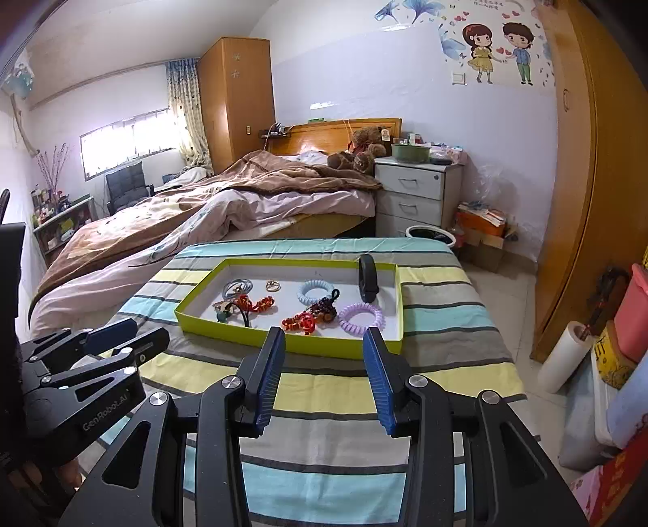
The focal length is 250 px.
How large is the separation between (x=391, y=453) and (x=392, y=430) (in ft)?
0.44

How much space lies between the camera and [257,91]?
2013 millimetres

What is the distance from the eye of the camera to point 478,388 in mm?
192

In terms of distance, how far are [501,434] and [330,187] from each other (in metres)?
1.24

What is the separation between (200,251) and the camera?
513 millimetres

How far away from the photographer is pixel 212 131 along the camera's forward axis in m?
2.24

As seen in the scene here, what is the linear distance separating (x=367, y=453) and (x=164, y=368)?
0.24m

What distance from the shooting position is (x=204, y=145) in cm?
240.5

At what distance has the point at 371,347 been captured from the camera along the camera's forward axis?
104 millimetres

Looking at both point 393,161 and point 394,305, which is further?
point 393,161

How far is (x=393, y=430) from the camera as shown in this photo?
0.07 meters

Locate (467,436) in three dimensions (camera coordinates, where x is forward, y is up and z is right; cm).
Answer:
(6.1, -5.6, 5.0)

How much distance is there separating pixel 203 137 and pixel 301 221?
228.1cm

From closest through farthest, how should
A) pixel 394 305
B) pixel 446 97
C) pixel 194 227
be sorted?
pixel 394 305 → pixel 194 227 → pixel 446 97

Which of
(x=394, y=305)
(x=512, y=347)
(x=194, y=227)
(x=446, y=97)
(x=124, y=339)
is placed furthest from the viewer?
(x=446, y=97)

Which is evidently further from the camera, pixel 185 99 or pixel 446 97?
pixel 185 99

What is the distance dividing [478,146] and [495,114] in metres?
0.26

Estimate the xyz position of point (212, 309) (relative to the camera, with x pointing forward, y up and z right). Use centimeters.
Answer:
(33.7, -5.4, -15.9)

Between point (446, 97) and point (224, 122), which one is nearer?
point (446, 97)

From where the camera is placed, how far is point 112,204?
71.43 inches

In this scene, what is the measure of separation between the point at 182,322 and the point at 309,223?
2.831ft

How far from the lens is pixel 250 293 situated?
36.5cm

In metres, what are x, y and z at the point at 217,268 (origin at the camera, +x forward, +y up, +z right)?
(0.383, 0.006, -0.171)
